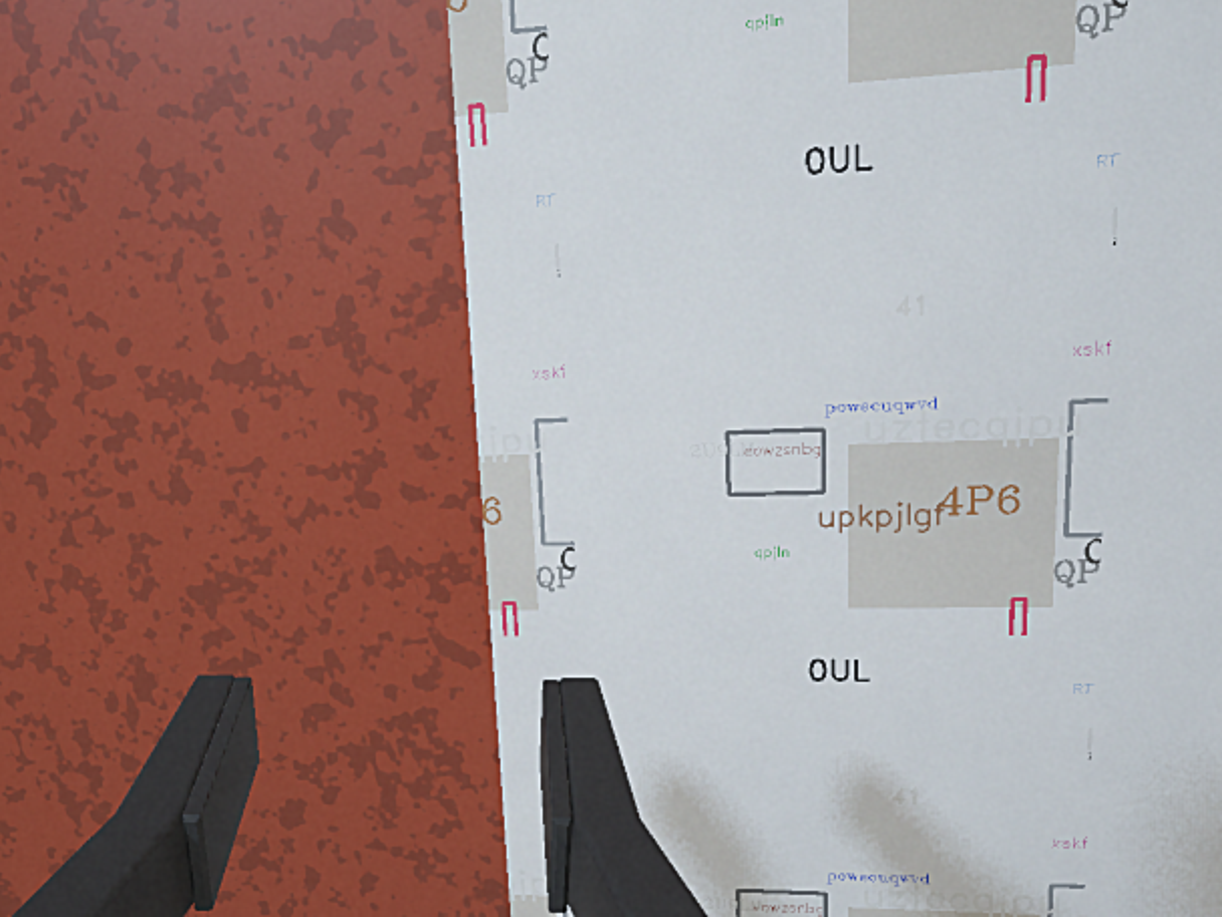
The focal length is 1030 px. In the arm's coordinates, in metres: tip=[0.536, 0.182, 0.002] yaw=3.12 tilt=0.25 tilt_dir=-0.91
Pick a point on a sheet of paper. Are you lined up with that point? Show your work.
Sheet of paper: pixel (923, 417)
Spot straight below the gripper: (508, 512)
Error right in the picture ≈ 0.076 m
Error up in the picture ≈ 0.022 m
Picture right, in the arm's axes = (cos(yaw), sin(yaw)) = (cos(3.12), sin(3.12)) = (-1.000, 0.022)
Picture up, in the arm's axes = (-sin(yaw), cos(yaw)) = (-0.022, -1.000)
Move = error right × picture right + error up × picture up = 0.076 × (-1.000, 0.022) + 0.022 × (-0.022, -1.000) = (-0.076, -0.020) m
Goal = tip + move = (0.536, 0.182) + (-0.076, -0.020) = (0.460, 0.162) m
Distance to move = √((-0.076)² + (-0.020)²) = 0.079 m
Lined up (within 0.02 m)? 0.079 ≥ 0.02, so no
